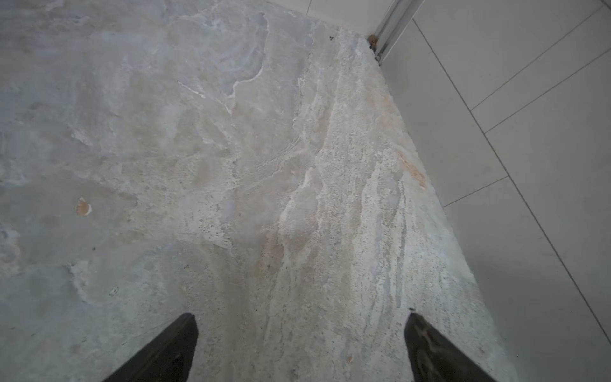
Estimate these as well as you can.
Q1. Say the depth of the spot at column 51, row 136. [inches] Digits only.
A1. 5.8

Q2. Work out how far the spot at column 296, row 229 is from the spot at column 231, row 346. [inches] Digits only.
A2. 3.5

Q3. Estimate how far from the lens the spot at column 231, row 346 is. [inches] Digits only.
A3. 5.3

Q4. Judging by depth only, is the spot at column 296, row 229 nearer to the viewer than the spot at column 257, row 77? True or false?
A4. true

Q5. I'd like to know which is nearer the camera: the spot at column 351, row 144 or the spot at column 145, row 263.
A5. spot at column 145, row 263

Q6. I want to know how far the spot at column 302, row 11 is from the camera. [inches] Digits only.
A6. 14.0

Q7. How far off is the spot at column 145, row 263 from the spot at column 302, row 11 in inches? Digits only.
A7. 16.3

Q8. Length of the straight line joining the spot at column 257, row 77 and the spot at column 51, row 136 in inches? Digits only.
A8. 7.1

